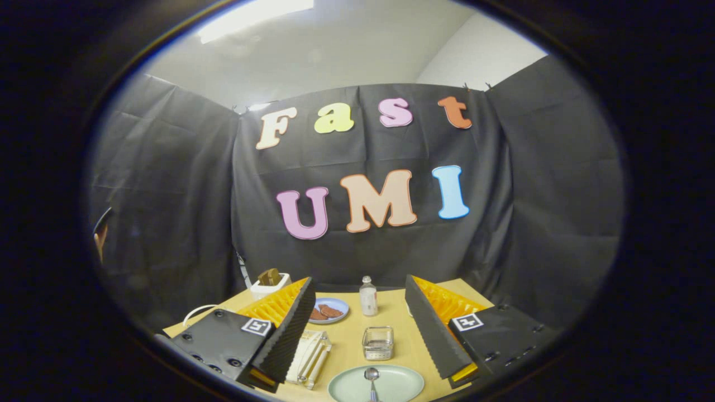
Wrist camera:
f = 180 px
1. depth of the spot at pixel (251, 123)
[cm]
107.6 cm
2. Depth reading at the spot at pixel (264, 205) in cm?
101.4 cm
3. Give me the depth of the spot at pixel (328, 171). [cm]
98.1 cm
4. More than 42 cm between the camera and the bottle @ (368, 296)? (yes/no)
Yes
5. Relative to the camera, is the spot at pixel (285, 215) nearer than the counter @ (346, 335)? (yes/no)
No
